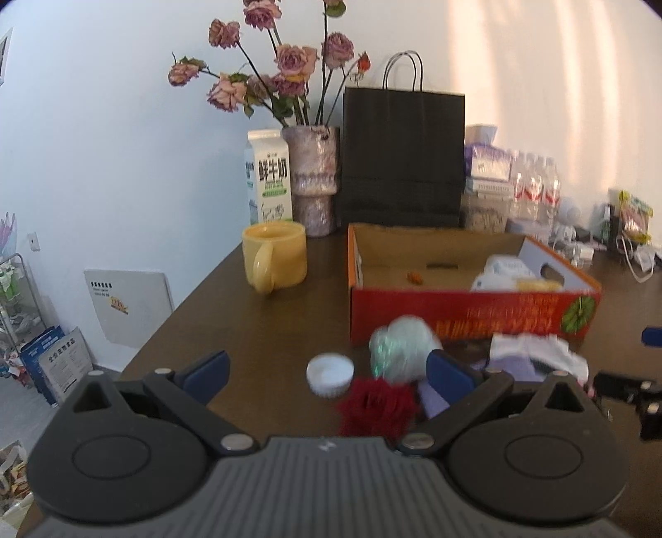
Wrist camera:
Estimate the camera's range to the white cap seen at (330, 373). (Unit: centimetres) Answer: Its depth is about 26.6 cm.
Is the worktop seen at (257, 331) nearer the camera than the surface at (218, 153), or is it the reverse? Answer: the worktop seen at (257, 331)
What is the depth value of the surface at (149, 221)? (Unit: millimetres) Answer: I'd estimate 826 mm.
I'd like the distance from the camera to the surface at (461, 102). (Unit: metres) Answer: I'd say 0.512 m.
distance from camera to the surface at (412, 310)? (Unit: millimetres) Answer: Somewhere near 294 mm.
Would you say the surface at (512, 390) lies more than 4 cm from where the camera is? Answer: Yes.
